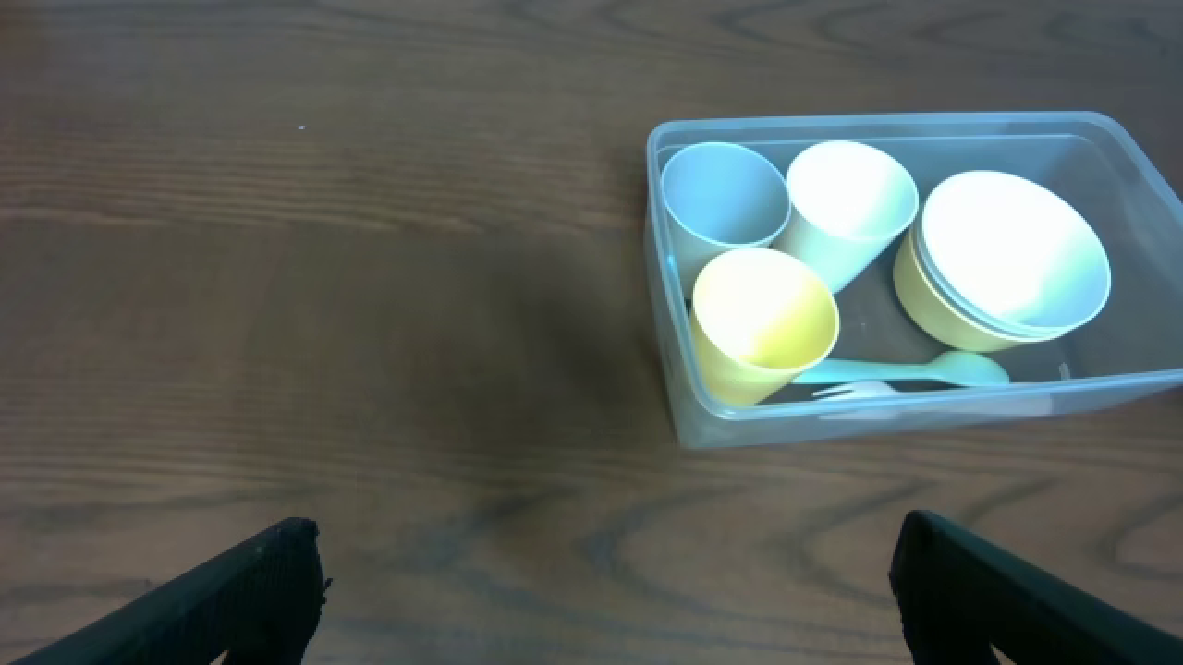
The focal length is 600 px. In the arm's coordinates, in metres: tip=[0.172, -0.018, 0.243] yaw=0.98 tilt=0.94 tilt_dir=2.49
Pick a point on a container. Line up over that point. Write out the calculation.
Container: at (1132, 200)
Going straight down, the gripper lands at: (551, 615)
Gap right in the image ≈ 0.349 m
Gap up in the image ≈ 0.234 m
Image right, in the arm's axes = (cos(yaw), sin(yaw)) = (cos(0.98), sin(0.98)) = (0.557, 0.830)
Image up, in the arm's axes = (-sin(yaw), cos(yaw)) = (-0.830, 0.557)
Move = gap right × image right + gap up × image up = 0.349 × (0.557, 0.830) + 0.234 × (-0.830, 0.557) = (0.000, 0.420) m
New position = tip + move = (0.172, -0.018) + (0.000, 0.420) = (0.172, 0.402) m
Distance to move = √(0.000² + 0.420²) = 0.420 m
Already lined up (within 0.02 m)? 0.420 ≥ 0.02, so no
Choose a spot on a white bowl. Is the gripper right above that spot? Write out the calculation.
White bowl: at (1012, 252)
Going straight down, the gripper lands at: (551, 615)
Gap right in the image ≈ 0.303 m
Gap up in the image ≈ 0.226 m
Image right, in the arm's axes = (cos(yaw), sin(yaw)) = (cos(0.98), sin(0.98)) = (0.557, 0.830)
Image up, in the arm's axes = (-sin(yaw), cos(yaw)) = (-0.830, 0.557)
Move = gap right × image right + gap up × image up = 0.303 × (0.557, 0.830) + 0.226 × (-0.830, 0.557) = (-0.019, 0.377) m
New position = tip + move = (0.172, -0.018) + (-0.019, 0.377) = (0.153, 0.359) m
Distance to move = √((-0.019)² + 0.377²) = 0.377 m
Lined up (within 0.02 m)? 0.377 ≥ 0.02, so no
